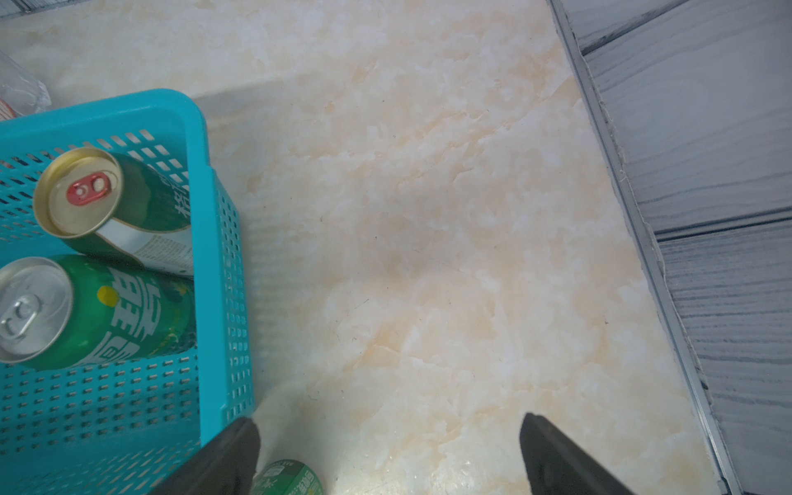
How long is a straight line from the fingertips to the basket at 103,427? 0.311 m
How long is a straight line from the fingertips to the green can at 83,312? 0.182 m
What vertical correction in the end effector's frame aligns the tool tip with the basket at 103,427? 0.145 m down
